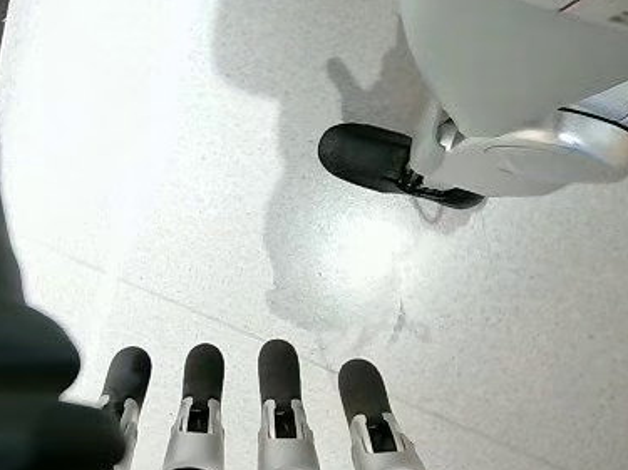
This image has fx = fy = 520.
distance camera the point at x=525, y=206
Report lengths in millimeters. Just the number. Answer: 625
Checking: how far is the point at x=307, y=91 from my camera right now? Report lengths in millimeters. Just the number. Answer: 617
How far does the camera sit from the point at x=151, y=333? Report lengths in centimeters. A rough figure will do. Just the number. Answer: 65
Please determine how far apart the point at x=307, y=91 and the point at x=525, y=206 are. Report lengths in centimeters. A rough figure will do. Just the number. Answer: 27
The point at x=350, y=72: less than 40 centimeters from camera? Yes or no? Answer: No.
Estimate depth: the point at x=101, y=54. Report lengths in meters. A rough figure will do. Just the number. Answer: 0.63
